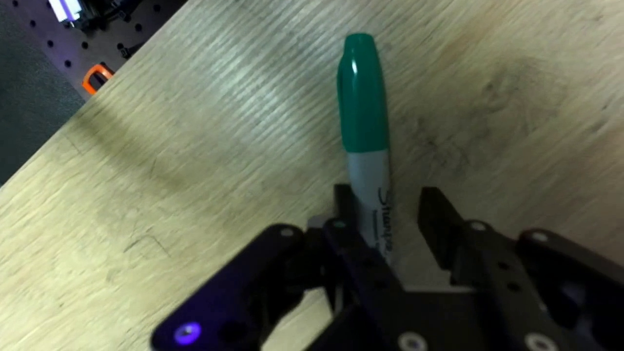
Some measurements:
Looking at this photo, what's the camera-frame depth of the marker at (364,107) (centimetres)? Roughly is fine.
Around 16 cm.
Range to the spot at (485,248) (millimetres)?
Around 106 mm.
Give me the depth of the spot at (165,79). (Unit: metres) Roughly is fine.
Around 0.18 m.
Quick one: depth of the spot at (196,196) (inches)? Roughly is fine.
Around 7 in.
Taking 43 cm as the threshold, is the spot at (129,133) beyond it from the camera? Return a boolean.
False
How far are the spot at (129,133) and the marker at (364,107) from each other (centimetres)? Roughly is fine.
Around 12 cm.
